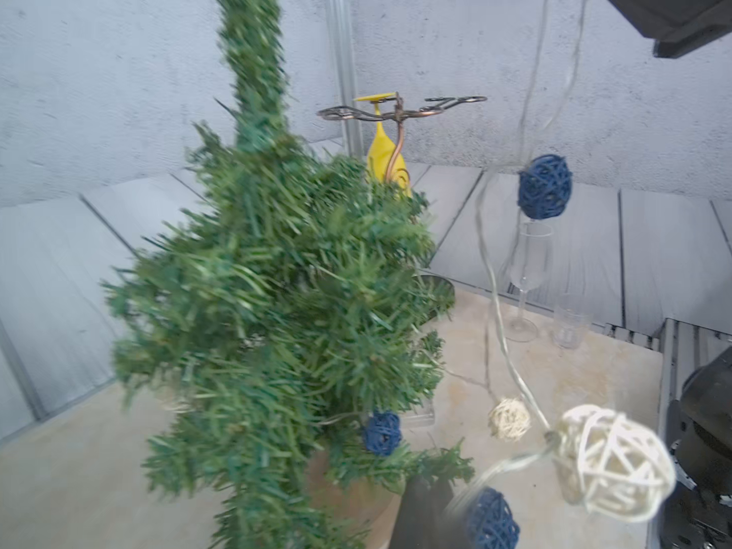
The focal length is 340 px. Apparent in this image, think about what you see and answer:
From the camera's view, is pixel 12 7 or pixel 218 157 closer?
pixel 218 157

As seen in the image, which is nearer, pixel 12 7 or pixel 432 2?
pixel 12 7

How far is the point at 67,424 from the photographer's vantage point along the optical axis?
1.633ft

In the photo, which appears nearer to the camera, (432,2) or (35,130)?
(35,130)

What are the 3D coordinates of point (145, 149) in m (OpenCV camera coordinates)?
(-0.331, -0.177, 0.593)

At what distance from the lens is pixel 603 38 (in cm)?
47.5

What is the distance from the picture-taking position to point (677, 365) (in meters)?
0.45

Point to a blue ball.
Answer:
[490, 524]

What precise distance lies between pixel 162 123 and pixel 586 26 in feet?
2.18

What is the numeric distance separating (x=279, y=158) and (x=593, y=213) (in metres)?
0.60

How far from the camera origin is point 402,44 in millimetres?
700

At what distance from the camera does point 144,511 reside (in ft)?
1.25

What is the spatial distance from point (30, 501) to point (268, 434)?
415 mm

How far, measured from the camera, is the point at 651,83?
45.4cm

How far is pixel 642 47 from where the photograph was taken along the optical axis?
44.7 centimetres

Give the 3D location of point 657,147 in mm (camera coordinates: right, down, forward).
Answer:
(457, -188, 476)

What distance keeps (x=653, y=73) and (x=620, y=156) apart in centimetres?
11.1

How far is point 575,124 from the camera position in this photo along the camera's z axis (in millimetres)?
541
